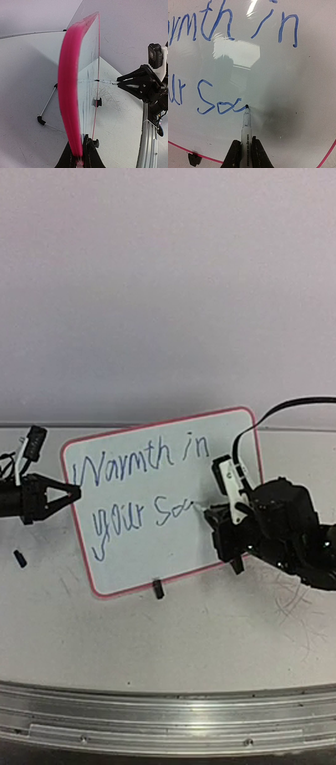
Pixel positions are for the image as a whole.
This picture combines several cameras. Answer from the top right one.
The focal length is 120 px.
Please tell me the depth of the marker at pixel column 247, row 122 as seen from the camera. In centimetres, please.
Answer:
approx. 11.4 centimetres
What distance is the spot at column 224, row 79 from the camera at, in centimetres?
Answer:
approx. 13.4 centimetres
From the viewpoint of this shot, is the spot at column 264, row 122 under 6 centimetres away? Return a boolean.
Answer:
false
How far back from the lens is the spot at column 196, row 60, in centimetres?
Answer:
approx. 13.2 centimetres
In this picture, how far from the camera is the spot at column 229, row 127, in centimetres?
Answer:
approx. 15.3 centimetres
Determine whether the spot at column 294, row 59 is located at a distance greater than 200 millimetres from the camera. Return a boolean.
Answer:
false
